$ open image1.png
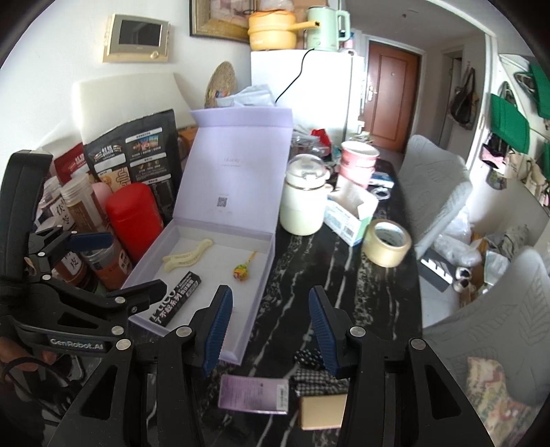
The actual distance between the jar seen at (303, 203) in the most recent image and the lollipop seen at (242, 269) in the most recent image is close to 17 centimetres.
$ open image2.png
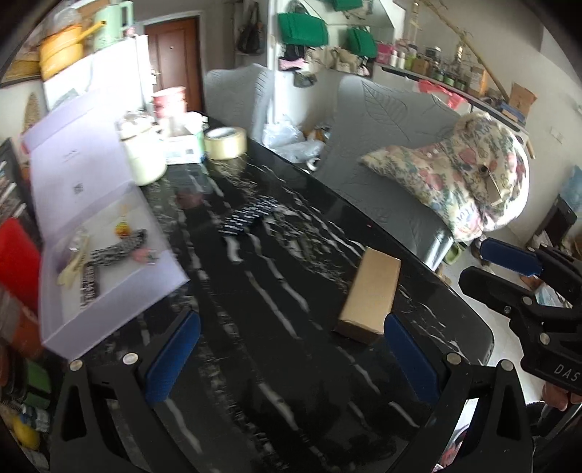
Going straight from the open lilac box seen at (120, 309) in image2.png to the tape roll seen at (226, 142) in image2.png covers 40 centimetres.
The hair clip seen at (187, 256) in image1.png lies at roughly 38 centimetres from the camera.
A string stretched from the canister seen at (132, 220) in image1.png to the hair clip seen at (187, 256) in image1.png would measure 13 centimetres.
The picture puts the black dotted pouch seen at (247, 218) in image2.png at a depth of 31 centimetres.
